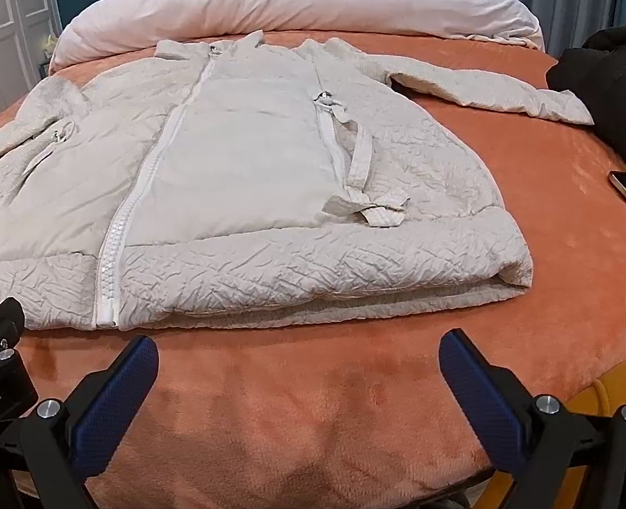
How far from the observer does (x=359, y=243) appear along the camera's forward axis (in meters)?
0.159

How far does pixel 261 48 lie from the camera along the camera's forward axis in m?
0.538

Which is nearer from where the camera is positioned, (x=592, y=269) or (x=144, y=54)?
(x=592, y=269)

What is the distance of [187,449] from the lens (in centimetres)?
13.6

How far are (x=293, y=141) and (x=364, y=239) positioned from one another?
0.121 meters

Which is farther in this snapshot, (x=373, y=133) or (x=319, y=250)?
(x=373, y=133)

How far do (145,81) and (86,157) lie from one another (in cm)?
29.0

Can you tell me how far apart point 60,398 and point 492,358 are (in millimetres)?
240

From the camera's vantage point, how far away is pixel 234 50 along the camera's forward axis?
21.35 inches

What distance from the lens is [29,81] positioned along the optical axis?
1205 mm

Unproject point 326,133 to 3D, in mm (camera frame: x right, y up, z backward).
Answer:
(12, 98, -271)

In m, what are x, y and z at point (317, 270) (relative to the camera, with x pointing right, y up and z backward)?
(0.002, -0.007, -0.153)

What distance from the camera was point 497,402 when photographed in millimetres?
72

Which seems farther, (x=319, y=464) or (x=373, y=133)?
(x=373, y=133)

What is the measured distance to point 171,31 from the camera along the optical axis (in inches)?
31.40

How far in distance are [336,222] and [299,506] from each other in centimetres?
14.1

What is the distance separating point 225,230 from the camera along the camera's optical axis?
0.178m

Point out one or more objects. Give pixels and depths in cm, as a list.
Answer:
- orange bedspread (297, 407): 15.4 cm
- cream padded coat (230, 183): 21.0 cm
